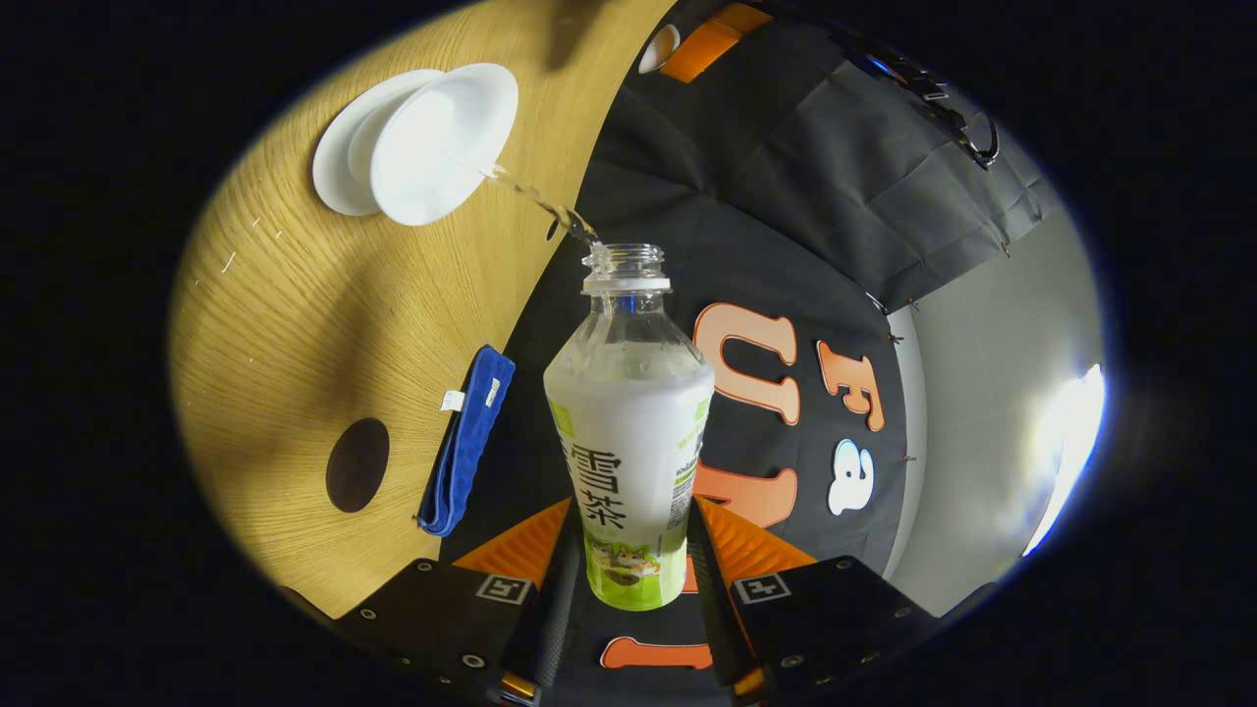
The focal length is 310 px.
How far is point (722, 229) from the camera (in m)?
0.701
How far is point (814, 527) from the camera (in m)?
0.542
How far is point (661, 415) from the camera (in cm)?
8.0
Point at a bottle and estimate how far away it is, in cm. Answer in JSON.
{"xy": [628, 432], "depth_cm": 8.1}
